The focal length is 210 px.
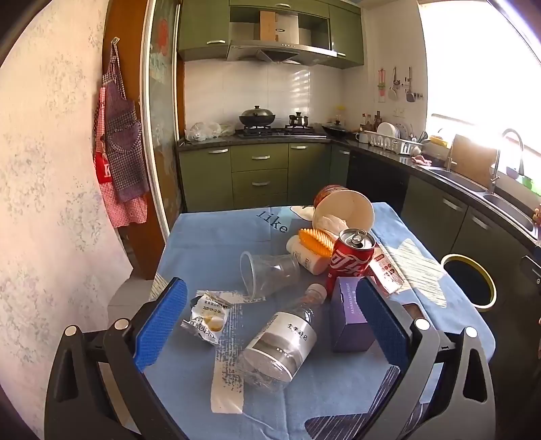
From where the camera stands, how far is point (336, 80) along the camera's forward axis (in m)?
1.824

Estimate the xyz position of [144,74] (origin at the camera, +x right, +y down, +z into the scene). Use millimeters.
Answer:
(-545, -653, 617)

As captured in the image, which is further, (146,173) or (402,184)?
(402,184)

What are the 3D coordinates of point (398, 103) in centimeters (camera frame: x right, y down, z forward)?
(112.9, -103.7, 132.2)

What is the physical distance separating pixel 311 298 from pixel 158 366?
9.36 inches

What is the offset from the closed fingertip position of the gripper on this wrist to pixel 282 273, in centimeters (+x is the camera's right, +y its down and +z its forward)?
(2.2, 4.2, 17.9)

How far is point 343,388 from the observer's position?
7.17 inches

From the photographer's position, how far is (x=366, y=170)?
1283mm

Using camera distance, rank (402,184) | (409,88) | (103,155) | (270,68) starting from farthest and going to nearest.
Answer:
(270,68), (409,88), (402,184), (103,155)

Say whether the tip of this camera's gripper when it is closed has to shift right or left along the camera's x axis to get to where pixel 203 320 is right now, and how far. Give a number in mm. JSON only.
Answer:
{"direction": "left", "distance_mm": 87}

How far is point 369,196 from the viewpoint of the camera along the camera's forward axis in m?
1.301

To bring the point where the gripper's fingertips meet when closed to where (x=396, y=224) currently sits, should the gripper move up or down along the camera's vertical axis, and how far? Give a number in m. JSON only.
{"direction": "up", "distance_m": 0.031}

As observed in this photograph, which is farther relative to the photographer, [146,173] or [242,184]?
[242,184]

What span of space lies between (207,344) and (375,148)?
1.537 metres

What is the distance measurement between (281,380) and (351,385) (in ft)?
0.316

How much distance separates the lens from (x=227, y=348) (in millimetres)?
241

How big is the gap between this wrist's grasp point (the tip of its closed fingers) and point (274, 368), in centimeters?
12.1

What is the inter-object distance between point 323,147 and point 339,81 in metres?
1.020

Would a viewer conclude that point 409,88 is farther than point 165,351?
Yes

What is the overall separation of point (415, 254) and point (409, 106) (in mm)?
1546

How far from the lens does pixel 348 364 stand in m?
0.213

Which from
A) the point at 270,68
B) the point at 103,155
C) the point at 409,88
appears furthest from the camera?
the point at 270,68

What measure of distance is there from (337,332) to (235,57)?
6.787ft

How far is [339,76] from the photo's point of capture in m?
1.806

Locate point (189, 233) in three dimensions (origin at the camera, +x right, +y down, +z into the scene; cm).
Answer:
(-18.6, 2.3, 46.7)

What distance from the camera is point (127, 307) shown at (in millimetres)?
1035

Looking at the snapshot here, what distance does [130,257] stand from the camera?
1.244 m
